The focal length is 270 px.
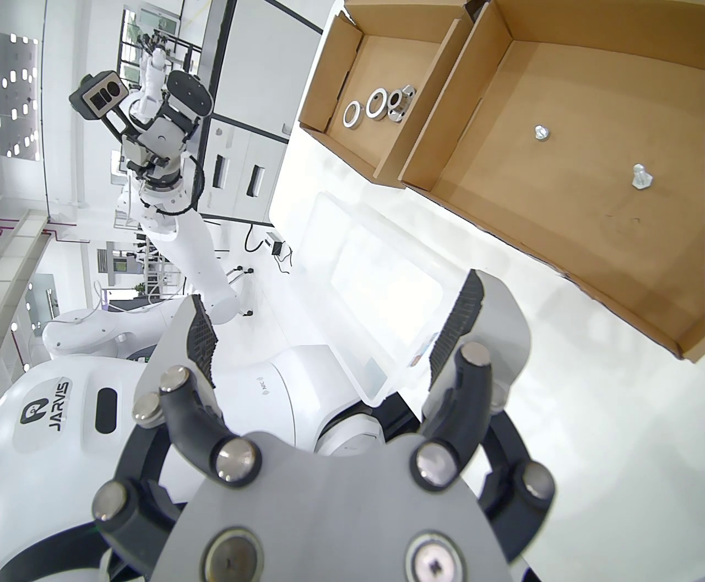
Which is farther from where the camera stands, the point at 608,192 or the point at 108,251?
the point at 108,251

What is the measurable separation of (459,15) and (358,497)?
46.1 cm

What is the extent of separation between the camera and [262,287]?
298.4cm

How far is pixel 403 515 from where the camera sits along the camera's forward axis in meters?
0.051

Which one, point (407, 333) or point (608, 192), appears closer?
point (608, 192)

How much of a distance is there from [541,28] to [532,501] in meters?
0.410

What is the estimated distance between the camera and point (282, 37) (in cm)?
77.4

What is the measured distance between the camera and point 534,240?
278mm

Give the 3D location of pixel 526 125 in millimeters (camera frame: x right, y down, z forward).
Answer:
(218, -181, 283)

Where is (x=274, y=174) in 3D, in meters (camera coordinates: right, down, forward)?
(-0.245, -0.416, 1.012)

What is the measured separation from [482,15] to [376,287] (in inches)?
14.92

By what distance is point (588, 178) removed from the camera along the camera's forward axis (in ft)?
0.784

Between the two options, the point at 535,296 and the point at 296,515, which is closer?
the point at 296,515

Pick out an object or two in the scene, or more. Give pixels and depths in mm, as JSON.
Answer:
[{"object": "bolts", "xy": [541, 133], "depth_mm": 263}]

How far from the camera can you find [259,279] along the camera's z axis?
3063mm

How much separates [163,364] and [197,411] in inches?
0.96

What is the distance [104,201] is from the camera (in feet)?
16.522

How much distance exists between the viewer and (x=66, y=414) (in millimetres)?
302
